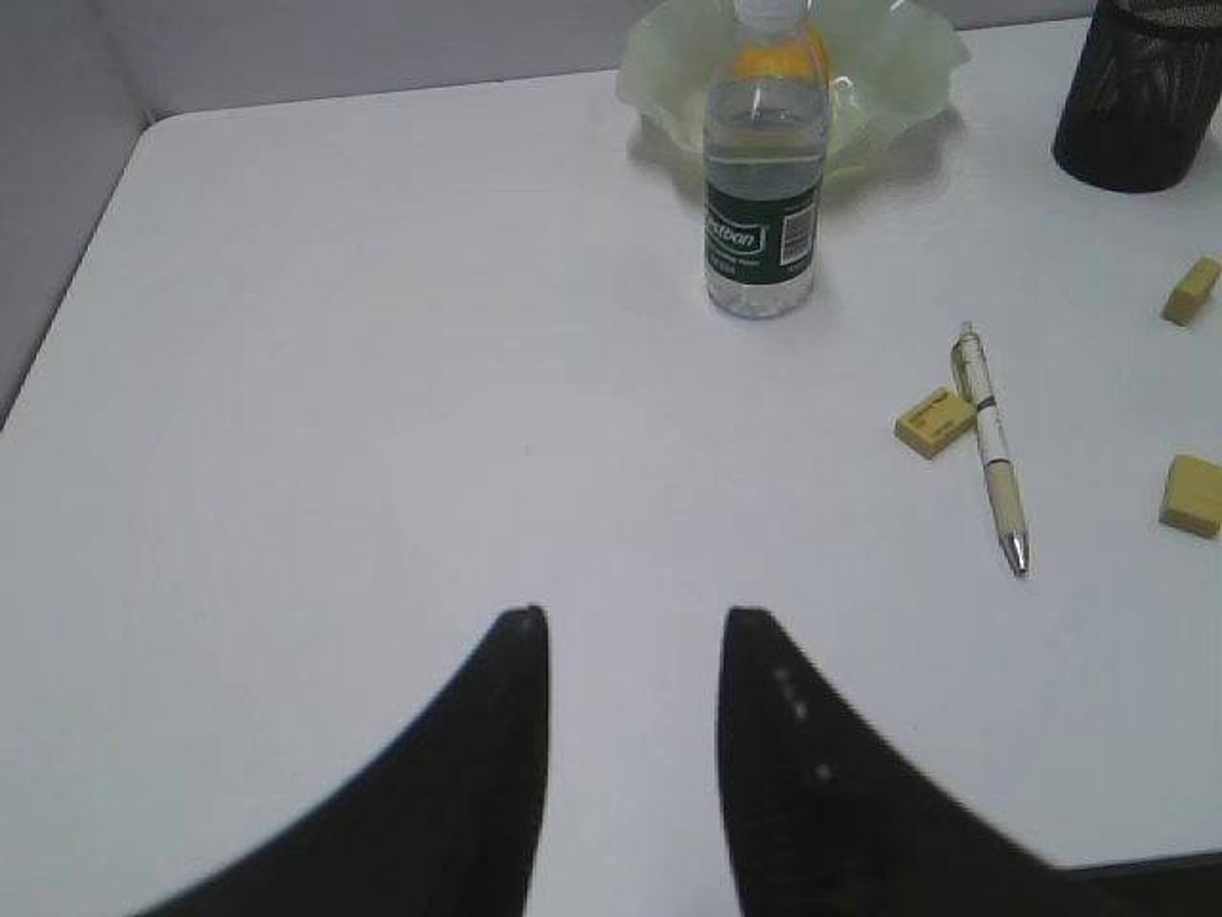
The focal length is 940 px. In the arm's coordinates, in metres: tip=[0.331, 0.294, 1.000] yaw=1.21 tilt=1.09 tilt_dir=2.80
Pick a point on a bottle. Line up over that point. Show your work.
Bottle: pixel (764, 182)
Going straight down, the gripper lands: below the image
Gap right in the image ≈ 0.062 m
Gap up in the image ≈ 0.324 m
Image right, in the arm's axes = (cos(yaw), sin(yaw)) = (cos(1.21), sin(1.21)) = (0.353, 0.936)
Image up, in the arm's axes = (-sin(yaw), cos(yaw)) = (-0.936, 0.353)
Move = gap right × image right + gap up × image up = 0.062 × (0.353, 0.936) + 0.324 × (-0.936, 0.353) = (-0.281, 0.172) m
Target = tip + move = (0.331, 0.294) + (-0.281, 0.172) = (0.050, 0.466) m
Length of the move = √((-0.281)² + 0.172²) = 0.329 m
Already lined up (within 0.02 m)? 0.329 ≥ 0.02, so no
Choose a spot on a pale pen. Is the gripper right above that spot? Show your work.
Pale pen: pixel (993, 449)
Going straight down, the gripper lands: below the image
Gap right in the image ≈ 0.162 m
Gap up in the image ≈ 0.223 m
Image right, in the arm's axes = (cos(yaw), sin(yaw)) = (cos(1.21), sin(1.21)) = (0.353, 0.936)
Image up, in the arm's axes = (-sin(yaw), cos(yaw)) = (-0.936, 0.353)
Move = gap right × image right + gap up × image up = 0.162 × (0.353, 0.936) + 0.223 × (-0.936, 0.353) = (-0.152, 0.230) m
Target = tip + move = (0.331, 0.294) + (-0.152, 0.230) = (0.179, 0.524) m
Length of the move = √((-0.152)² + 0.230²) = 0.276 m
Lined up (within 0.02 m)? 0.276 ≥ 0.02, so no
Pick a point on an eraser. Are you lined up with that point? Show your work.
Eraser: pixel (934, 423)
Going straight down, the gripper lands: below the image
Gap right in the image ≈ 0.135 m
Gap up in the image ≈ 0.234 m
Image right, in the arm's axes = (cos(yaw), sin(yaw)) = (cos(1.21), sin(1.21)) = (0.353, 0.936)
Image up, in the arm's axes = (-sin(yaw), cos(yaw)) = (-0.936, 0.353)
Move = gap right × image right + gap up × image up = 0.135 × (0.353, 0.936) + 0.234 × (-0.936, 0.353) = (-0.171, 0.209) m
Target = tip + move = (0.331, 0.294) + (-0.171, 0.209) = (0.160, 0.503) m
Length of the move = √((-0.171)² + 0.209²) = 0.270 m
Lined up (within 0.02 m)? 0.270 ≥ 0.02, so no
